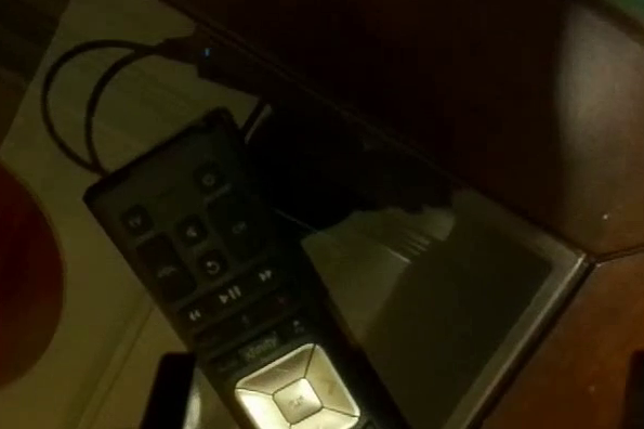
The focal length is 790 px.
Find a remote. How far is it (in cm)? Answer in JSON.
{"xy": [182, 212], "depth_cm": 25.3}
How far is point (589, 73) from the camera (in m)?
0.26
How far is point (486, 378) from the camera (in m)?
0.30
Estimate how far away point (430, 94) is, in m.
0.27
